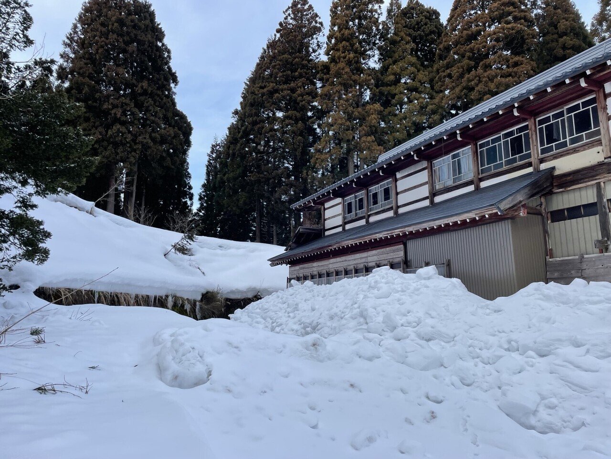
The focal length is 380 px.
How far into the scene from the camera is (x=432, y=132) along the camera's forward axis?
15.3 metres

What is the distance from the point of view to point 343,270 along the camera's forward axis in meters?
15.9

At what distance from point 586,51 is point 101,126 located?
25179mm

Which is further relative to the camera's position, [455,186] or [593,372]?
[455,186]

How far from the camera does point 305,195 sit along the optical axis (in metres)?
30.8

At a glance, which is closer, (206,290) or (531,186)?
(531,186)

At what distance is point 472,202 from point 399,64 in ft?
68.4

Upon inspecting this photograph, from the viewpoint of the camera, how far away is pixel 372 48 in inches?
1145

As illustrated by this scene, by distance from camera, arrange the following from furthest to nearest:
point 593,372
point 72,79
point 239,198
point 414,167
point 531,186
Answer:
point 239,198, point 72,79, point 414,167, point 531,186, point 593,372

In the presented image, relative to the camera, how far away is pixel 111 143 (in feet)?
79.1

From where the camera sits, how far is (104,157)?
942 inches

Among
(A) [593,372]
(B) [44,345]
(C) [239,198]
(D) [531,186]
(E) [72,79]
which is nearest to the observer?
(A) [593,372]

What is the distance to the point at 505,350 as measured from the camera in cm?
585

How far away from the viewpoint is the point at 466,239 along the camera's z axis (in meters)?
10.3

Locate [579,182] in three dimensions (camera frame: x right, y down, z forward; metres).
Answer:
(6.50, -1.10, 8.94)

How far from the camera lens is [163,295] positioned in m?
15.9

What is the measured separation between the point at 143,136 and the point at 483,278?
22917mm

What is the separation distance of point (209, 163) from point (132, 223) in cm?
2110

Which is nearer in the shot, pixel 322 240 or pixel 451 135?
pixel 451 135

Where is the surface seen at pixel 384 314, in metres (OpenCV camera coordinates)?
(1.50, 1.62, 7.19)

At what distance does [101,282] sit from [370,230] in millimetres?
9992

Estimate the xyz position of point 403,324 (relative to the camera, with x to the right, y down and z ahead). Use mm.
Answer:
(1804, 1742, 6926)

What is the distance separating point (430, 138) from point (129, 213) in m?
21.0
